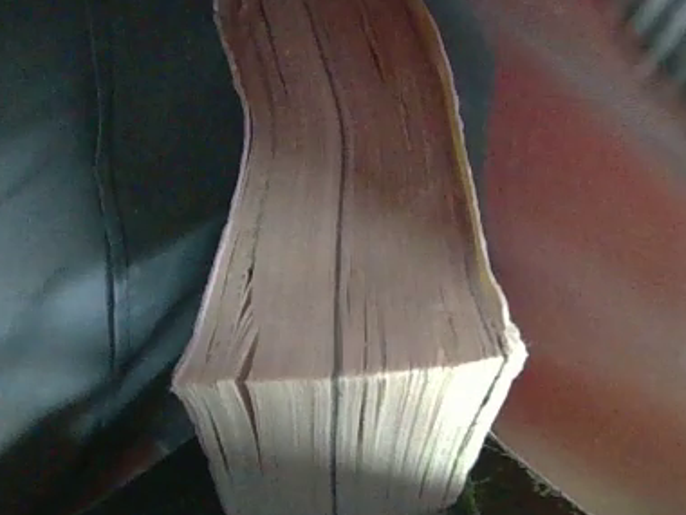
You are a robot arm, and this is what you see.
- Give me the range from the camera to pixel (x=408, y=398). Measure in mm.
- The camera is 76 millimeters from pixel (x=408, y=398).
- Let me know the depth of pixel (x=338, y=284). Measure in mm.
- About 78 millimeters.
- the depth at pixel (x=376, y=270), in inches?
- Approximately 3.1 inches.
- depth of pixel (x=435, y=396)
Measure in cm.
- About 7.6 centimeters.
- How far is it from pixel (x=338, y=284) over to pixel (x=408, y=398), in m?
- Somewhere around 0.013 meters.
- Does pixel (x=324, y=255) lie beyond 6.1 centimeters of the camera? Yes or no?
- yes
